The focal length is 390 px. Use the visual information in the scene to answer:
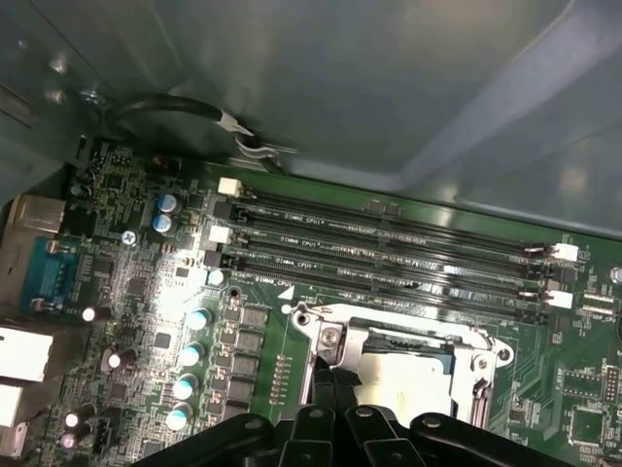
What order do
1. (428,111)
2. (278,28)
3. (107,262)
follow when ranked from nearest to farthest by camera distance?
1. (278,28)
2. (428,111)
3. (107,262)

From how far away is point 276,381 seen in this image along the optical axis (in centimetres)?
16.9

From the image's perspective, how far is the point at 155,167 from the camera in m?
0.17

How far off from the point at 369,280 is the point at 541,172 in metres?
0.08

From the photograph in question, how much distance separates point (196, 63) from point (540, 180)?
4.58 inches

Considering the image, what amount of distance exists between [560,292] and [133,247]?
0.19 m

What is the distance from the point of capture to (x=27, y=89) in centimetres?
10.1

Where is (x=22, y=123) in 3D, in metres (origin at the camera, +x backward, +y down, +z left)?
(-0.102, -0.031, 0.077)

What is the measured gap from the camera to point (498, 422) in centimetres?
17.4

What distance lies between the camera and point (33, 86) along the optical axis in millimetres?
102

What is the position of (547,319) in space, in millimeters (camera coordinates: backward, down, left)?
(-180, 39, -113)

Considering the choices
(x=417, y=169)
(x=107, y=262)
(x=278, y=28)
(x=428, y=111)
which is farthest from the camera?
(x=107, y=262)

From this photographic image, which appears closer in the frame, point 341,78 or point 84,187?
point 341,78

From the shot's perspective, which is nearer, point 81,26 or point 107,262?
point 81,26

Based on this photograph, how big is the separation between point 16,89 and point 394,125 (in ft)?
0.34

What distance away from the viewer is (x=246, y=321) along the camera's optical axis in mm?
164

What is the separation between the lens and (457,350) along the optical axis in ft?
0.55

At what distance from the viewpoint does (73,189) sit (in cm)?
16.5

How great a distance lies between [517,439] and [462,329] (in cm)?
5.6

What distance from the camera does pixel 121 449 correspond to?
16.3 cm

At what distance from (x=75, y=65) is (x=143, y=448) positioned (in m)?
0.15

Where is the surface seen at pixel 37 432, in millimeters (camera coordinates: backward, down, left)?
(-155, 79, 110)

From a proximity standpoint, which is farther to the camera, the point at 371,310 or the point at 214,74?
the point at 371,310
